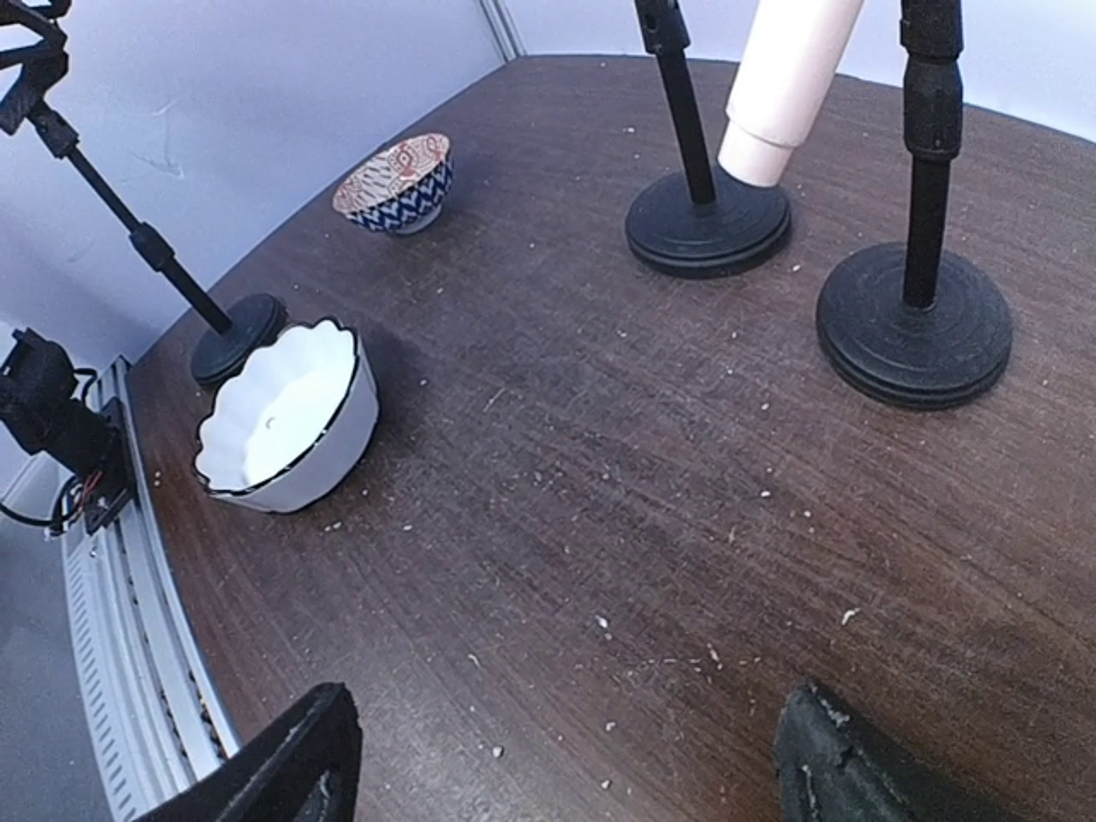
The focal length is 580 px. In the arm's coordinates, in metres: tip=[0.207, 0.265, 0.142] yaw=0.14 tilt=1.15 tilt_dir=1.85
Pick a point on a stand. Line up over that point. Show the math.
Stand: at (697, 223)
Spot straight below the gripper: (677, 769)
Gap right in the picture ≈ 0.058 m
Gap up in the picture ≈ 0.291 m
Picture right, in the arm's axes = (cos(yaw), sin(yaw)) = (cos(0.14), sin(0.14)) = (0.990, 0.140)
Picture up, in the arm's axes = (-sin(yaw), cos(yaw)) = (-0.140, 0.990)
Move = gap right · picture right + gap up · picture up = 0.058 · (0.990, 0.140) + 0.291 · (-0.140, 0.990) = (0.017, 0.296) m
Target = tip + move = (0.207, 0.265) + (0.017, 0.296) = (0.224, 0.561) m
Length of the move = √(0.017² + 0.296²) = 0.296 m
Lined up already (within 0.02 m)? 0.296 ≥ 0.02, so no
